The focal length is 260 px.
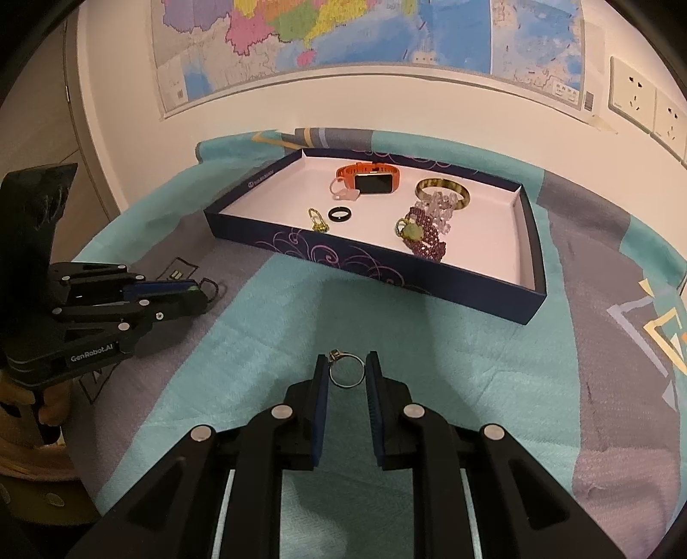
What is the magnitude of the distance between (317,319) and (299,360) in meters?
0.031

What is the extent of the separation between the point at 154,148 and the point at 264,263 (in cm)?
81.0

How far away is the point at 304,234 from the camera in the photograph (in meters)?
0.186

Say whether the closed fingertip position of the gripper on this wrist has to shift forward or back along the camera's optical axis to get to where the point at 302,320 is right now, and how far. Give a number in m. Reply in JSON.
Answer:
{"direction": "forward", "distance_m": 0.041}

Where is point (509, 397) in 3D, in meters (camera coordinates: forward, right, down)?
(0.121, 0.094, 0.057)

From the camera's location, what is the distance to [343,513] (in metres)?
0.091

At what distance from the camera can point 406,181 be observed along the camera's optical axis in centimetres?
29.0

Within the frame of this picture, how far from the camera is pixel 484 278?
0.143 metres

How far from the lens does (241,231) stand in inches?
8.61

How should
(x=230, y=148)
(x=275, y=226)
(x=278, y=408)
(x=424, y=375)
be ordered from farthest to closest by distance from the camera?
(x=230, y=148)
(x=275, y=226)
(x=424, y=375)
(x=278, y=408)

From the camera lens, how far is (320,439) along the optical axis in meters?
0.076

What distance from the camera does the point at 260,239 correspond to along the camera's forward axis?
0.706 ft

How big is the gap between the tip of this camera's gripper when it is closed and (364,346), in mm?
28

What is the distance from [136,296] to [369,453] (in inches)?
6.55

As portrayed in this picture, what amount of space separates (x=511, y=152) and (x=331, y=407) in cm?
37.8

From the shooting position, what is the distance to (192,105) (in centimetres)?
42.6

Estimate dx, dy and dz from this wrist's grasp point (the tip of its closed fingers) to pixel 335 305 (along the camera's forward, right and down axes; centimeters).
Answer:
(4.7, -0.8, -3.1)

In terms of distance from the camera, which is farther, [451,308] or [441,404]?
[451,308]

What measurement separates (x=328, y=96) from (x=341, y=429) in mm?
440

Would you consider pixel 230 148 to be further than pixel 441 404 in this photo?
Yes

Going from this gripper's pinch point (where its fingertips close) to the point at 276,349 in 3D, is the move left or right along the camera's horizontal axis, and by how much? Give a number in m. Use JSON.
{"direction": "left", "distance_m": 0.043}

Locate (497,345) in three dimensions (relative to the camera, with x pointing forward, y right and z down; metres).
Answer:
(0.145, 0.097, 0.031)

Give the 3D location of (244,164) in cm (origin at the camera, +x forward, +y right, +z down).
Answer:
(40.5, -18.2, -23.8)

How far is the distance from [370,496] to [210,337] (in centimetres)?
14.1

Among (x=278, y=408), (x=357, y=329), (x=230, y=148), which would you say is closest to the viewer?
(x=278, y=408)

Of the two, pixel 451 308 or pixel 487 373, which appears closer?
pixel 487 373

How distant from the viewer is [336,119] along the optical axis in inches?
14.00
